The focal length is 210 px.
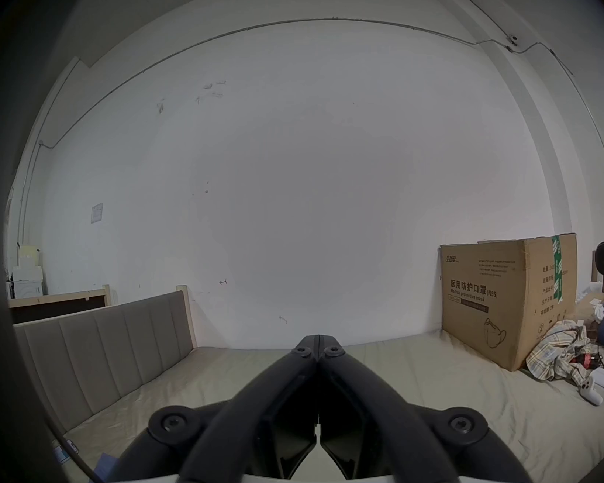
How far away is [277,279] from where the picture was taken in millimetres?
1115

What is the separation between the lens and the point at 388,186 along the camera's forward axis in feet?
3.57

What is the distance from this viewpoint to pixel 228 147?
1.20m

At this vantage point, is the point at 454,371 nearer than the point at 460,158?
Yes

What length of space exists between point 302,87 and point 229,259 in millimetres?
1222

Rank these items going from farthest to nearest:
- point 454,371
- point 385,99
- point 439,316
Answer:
point 385,99 > point 439,316 > point 454,371

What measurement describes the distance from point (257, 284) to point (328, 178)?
70.8 cm

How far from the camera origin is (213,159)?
120.5 centimetres

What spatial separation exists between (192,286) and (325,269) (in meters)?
0.81

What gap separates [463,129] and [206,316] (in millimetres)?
2135

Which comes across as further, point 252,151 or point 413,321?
point 252,151

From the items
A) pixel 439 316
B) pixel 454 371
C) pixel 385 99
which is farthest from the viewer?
pixel 385 99

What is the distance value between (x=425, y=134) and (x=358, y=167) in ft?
1.80

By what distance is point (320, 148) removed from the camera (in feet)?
3.74

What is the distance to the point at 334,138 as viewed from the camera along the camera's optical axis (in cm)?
113.7

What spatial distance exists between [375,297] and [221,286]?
869 mm

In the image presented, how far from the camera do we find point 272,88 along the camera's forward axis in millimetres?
1206

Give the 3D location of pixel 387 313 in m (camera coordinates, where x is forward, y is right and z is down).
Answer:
(1.045, 0.471, 0.399)

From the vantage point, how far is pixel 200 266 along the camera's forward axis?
1.16 meters

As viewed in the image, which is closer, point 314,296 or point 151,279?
point 314,296

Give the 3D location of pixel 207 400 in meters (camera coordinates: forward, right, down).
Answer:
(0.568, -0.358, 0.573)

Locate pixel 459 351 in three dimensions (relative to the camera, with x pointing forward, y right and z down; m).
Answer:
(0.684, 0.709, 0.505)

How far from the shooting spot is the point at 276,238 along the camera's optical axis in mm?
1131
